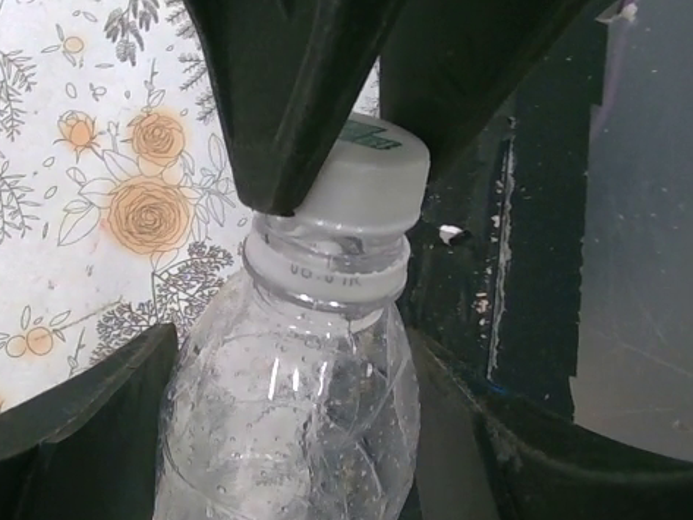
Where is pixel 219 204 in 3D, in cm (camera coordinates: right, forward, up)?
(-6.5, 29.1, 2.8)

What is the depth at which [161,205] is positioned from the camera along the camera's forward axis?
0.921ft

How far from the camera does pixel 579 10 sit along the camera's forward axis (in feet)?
0.27

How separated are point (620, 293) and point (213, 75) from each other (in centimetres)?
33.6

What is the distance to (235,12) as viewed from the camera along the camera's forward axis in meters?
0.08

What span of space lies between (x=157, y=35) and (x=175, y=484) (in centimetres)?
25.7

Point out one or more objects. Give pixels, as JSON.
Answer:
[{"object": "clear bottle", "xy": [279, 479]}]

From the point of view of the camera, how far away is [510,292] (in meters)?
0.34

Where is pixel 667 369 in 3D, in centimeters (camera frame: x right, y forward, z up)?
(19.4, 36.3, -6.7)

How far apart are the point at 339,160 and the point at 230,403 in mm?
50

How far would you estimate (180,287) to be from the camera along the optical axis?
10.82 inches

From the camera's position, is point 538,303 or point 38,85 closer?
point 38,85

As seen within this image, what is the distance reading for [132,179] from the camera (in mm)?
279

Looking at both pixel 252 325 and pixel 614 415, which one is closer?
pixel 252 325

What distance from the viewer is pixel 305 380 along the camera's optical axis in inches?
4.16

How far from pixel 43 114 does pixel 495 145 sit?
25.5 centimetres

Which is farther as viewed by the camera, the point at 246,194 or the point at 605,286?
the point at 605,286

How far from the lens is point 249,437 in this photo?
0.348 feet
